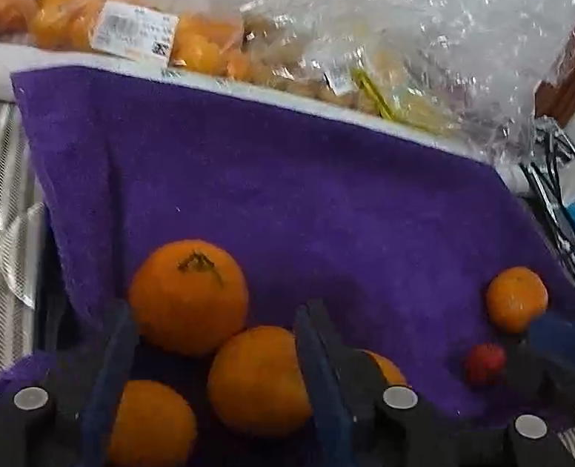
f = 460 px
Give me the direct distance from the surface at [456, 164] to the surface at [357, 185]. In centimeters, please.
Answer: 9.7 centimeters.
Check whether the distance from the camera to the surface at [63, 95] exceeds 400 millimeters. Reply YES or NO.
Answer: NO.
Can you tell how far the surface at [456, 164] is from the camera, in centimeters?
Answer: 33.8 centimeters.
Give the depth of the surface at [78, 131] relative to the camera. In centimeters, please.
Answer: 17.8 centimeters.
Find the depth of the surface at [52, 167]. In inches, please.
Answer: 6.2 inches.
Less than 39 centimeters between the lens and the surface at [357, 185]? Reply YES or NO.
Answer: YES.
